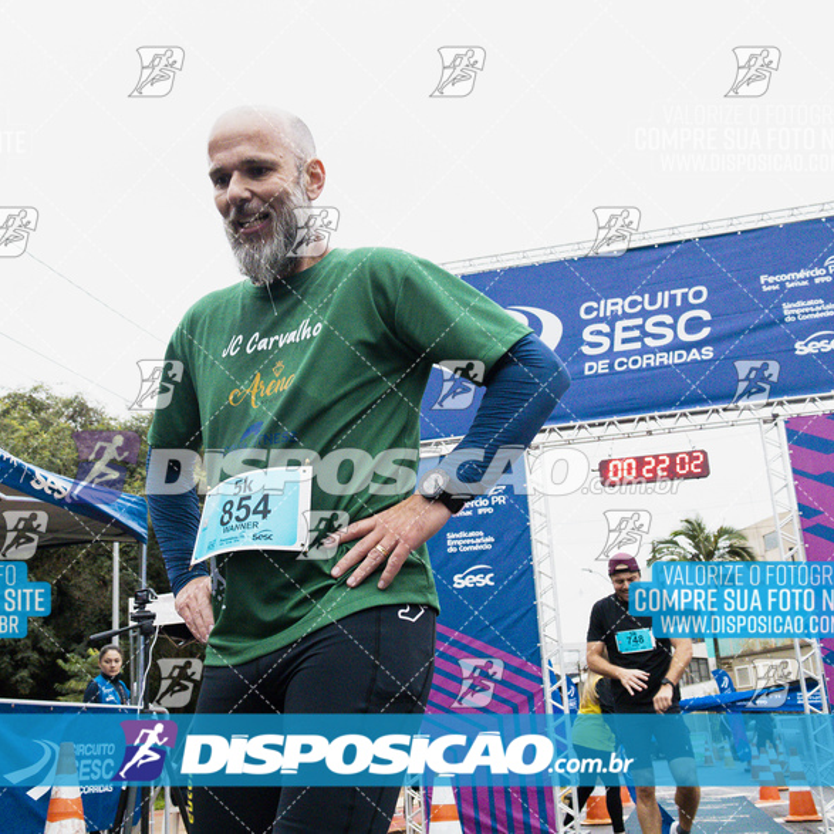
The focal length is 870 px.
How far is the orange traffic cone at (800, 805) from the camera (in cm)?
777.7
